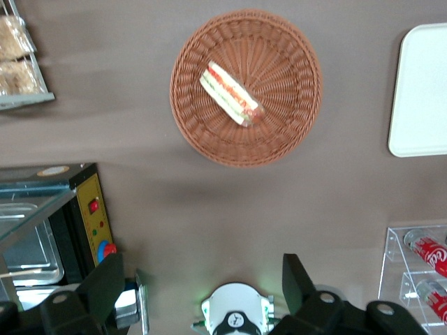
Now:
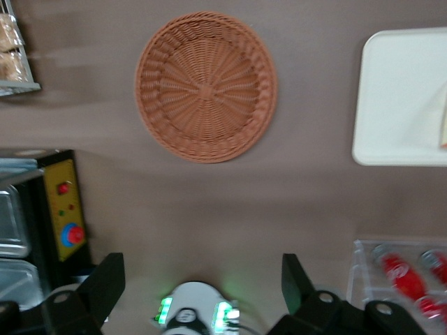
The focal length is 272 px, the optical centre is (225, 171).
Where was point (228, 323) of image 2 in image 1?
[268, 319]
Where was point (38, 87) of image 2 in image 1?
[52, 97]
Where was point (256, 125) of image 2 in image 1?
[298, 126]
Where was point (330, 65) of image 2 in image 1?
[368, 61]
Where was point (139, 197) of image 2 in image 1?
[172, 205]
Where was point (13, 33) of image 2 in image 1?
[23, 38]
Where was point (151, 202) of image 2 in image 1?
[185, 209]
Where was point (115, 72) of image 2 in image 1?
[141, 77]
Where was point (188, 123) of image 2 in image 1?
[225, 127]
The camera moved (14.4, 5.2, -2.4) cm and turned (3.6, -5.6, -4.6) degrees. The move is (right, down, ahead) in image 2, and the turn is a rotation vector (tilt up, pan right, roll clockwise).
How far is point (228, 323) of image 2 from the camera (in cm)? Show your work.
Same point in image 1: (268, 319)
Lens distortion: small
Corrected for the turn = (268, 319) rotated by (-3.6, 5.6, 4.6) degrees = (284, 349)
Parallax in x = 284 - 228 = 56 px
Pixels from centre = 284 - 225 = 59 px
Depth = (focal length × move right - pixels from centre × move ahead) / parallax = (272 × 14.4 - 59 × (-2.4)) / 56 = (3916.8 - (-141.6)) / 56 = 4058.4 / 56 = 72.5 cm
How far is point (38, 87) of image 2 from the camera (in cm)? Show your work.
Same point in image 1: (52, 97)
Lens distortion: small
Corrected for the turn = (52, 97) rotated by (-3.6, 5.6, 4.6) degrees = (95, 107)
Parallax in x = 95 - 38 = 57 px
Pixels from centre = 95 - 225 = -130 px
Depth = (focal length × move right - pixels from centre × move ahead) / parallax = (272 × 14.4 - (-130) × (-2.4)) / 57 = (3916.8 - 312) / 57 = 3604.8 / 57 = 63.2 cm
